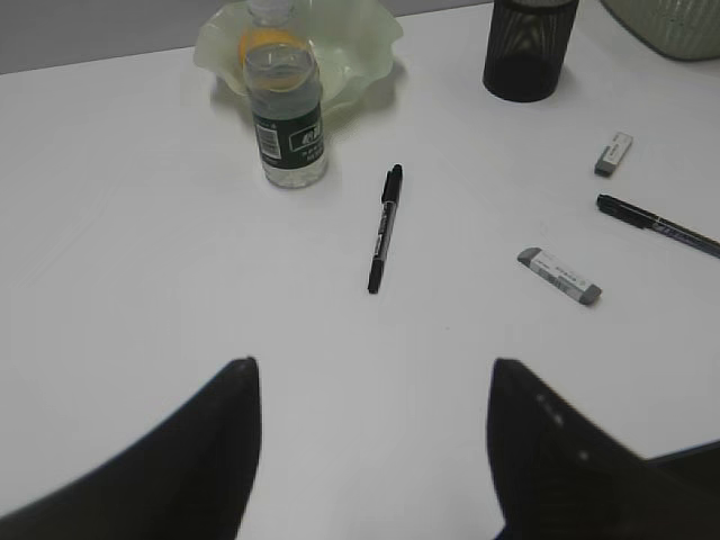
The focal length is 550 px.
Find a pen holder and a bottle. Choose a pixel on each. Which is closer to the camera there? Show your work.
Pen holder: pixel (527, 52), depth ≈ 53.5 cm
Bottle: pixel (286, 111), depth ≈ 43.8 cm
Compare the depths: 43.8 < 53.5
Closer: bottle
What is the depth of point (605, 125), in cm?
54.1
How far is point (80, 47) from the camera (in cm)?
63.9
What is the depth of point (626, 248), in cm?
44.2
